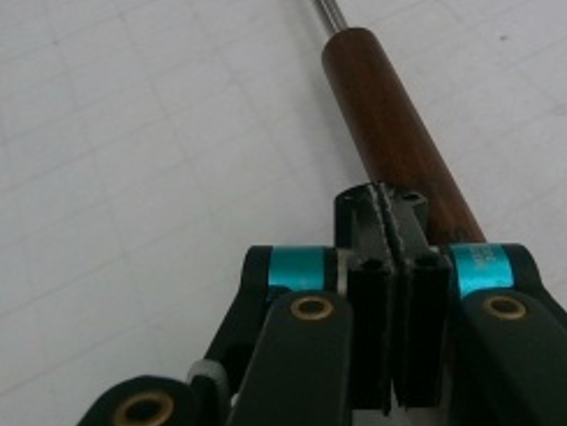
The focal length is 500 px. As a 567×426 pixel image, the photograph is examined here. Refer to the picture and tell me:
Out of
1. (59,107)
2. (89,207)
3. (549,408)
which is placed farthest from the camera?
(59,107)

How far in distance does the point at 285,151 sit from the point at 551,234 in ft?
0.228

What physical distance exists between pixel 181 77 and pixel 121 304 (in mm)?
75

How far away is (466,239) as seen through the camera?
88 millimetres

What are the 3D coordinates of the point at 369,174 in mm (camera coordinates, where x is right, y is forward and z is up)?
(19, 107, 8)

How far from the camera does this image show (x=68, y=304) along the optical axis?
0.125 metres

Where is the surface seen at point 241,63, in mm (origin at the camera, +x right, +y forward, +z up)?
(-13, 159, 47)

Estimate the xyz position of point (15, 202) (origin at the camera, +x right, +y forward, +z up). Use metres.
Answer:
(-0.074, 0.146, 0.003)

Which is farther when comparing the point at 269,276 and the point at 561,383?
the point at 269,276

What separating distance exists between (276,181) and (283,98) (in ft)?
0.098

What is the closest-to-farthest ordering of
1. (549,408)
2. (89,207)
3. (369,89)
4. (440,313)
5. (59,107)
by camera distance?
(549,408)
(440,313)
(369,89)
(89,207)
(59,107)

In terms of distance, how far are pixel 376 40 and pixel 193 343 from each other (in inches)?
3.72

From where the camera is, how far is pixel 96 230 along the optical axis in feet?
0.444

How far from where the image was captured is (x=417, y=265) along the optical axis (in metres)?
0.072

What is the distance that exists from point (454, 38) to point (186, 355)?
117 mm

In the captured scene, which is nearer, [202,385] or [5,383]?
[202,385]

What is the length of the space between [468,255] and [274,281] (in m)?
0.030

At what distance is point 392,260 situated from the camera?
0.076 meters

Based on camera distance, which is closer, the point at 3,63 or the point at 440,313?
the point at 440,313

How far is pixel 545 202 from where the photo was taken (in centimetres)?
11.4

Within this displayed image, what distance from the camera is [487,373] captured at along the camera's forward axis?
0.059 meters

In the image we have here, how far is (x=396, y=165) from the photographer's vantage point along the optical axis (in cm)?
9.9

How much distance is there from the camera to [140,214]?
0.135 metres
